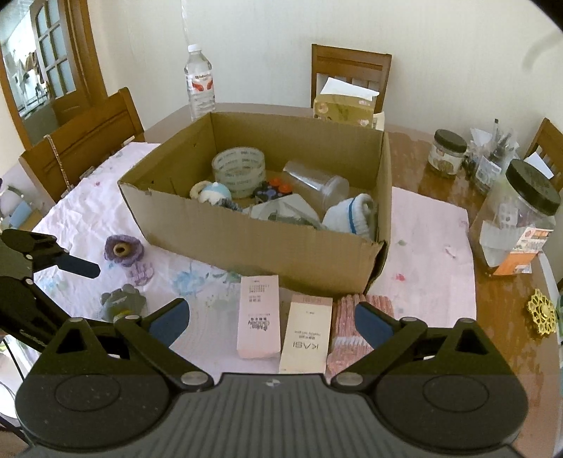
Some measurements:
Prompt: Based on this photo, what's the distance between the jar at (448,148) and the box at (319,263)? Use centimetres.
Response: approximately 37.9 centimetres

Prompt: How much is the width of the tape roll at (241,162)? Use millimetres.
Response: approximately 76 millimetres

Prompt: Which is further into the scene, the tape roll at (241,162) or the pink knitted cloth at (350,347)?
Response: the tape roll

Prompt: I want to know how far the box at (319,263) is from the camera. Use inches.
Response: approximately 8.8 inches

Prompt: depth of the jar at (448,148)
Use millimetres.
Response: approximately 384 millimetres

